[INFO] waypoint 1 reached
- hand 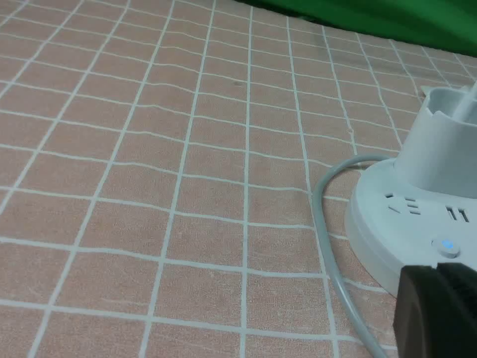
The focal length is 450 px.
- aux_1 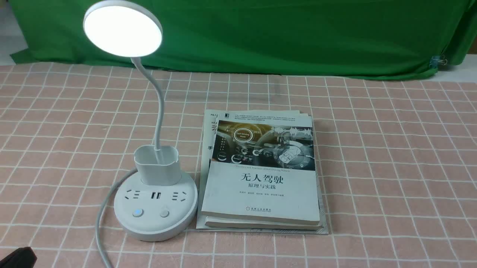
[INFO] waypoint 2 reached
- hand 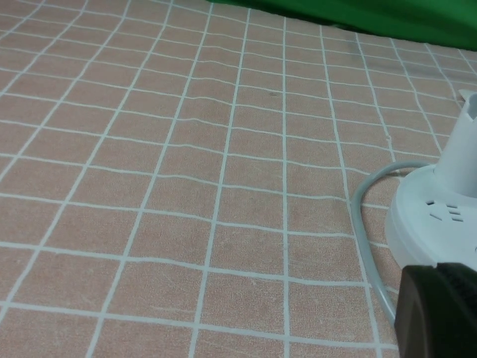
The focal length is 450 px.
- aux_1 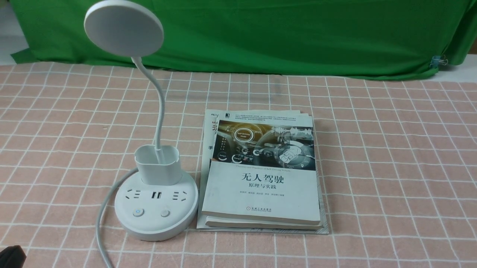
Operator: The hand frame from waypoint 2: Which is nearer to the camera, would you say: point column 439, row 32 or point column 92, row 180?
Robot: point column 92, row 180
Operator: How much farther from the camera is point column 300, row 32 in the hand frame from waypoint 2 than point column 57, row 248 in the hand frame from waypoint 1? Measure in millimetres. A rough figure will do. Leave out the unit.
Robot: 353
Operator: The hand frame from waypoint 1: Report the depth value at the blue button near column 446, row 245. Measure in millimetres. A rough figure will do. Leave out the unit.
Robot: 264
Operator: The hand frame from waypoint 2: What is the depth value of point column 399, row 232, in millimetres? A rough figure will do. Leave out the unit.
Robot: 288
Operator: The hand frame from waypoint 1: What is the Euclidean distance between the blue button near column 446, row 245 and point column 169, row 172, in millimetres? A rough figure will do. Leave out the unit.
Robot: 194
